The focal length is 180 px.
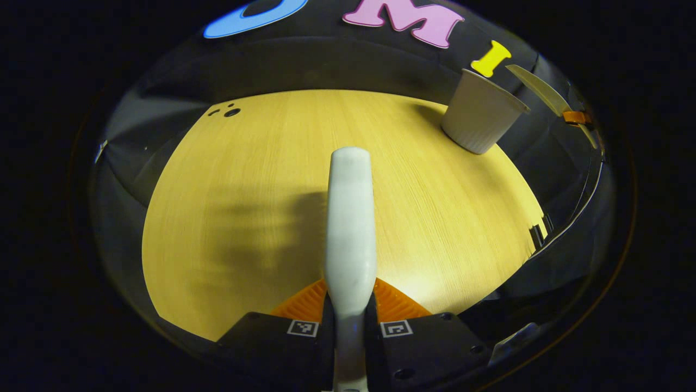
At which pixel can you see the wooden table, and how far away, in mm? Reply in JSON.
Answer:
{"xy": [261, 179], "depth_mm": 252}

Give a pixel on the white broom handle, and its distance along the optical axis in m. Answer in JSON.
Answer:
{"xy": [350, 218], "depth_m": 0.115}

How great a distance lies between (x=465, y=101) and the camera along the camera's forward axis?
302 millimetres

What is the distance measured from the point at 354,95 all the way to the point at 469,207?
47.1cm

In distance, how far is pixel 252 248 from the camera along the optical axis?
0.196 meters

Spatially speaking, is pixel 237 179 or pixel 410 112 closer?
pixel 237 179

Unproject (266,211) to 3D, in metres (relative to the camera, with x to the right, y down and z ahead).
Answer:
(-0.114, 0.020, 0.226)

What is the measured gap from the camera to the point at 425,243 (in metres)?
0.228

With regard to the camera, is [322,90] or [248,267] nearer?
[248,267]

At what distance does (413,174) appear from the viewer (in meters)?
0.296

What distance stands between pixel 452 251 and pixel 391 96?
0.562 metres

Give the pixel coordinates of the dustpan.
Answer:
[538,90]

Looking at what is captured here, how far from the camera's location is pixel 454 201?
10.87 inches

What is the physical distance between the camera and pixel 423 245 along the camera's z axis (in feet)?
0.739

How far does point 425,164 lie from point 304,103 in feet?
1.160

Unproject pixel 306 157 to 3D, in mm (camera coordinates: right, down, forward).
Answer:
(-71, -81, 287)

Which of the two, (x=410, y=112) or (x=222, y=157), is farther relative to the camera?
(x=410, y=112)

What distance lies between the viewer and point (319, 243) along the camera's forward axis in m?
0.212

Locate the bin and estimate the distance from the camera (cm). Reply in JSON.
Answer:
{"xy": [481, 117], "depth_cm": 28.7}

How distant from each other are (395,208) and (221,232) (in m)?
0.262

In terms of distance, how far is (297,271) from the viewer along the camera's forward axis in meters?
0.189
